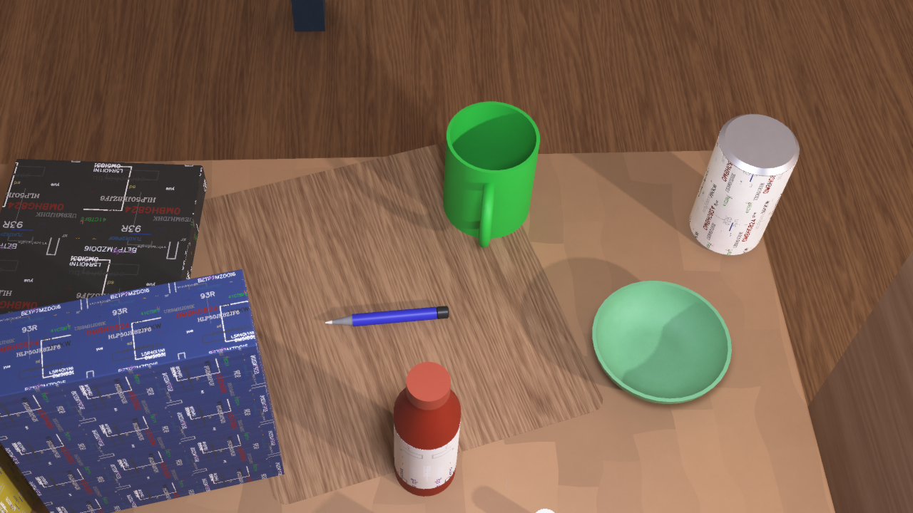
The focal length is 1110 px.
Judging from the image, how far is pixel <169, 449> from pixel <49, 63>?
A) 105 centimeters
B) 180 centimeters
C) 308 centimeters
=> B)
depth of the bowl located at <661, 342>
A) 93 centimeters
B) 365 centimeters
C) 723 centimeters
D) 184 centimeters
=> A)
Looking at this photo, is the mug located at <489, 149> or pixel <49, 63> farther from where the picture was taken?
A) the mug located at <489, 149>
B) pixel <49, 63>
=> B)
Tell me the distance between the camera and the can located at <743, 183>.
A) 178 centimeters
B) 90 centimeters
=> B)
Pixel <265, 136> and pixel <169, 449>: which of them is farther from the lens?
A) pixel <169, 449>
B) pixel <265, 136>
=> B)
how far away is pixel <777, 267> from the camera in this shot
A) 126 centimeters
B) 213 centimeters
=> B)
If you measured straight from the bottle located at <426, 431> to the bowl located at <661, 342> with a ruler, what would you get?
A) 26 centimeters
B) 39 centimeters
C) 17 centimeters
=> A)
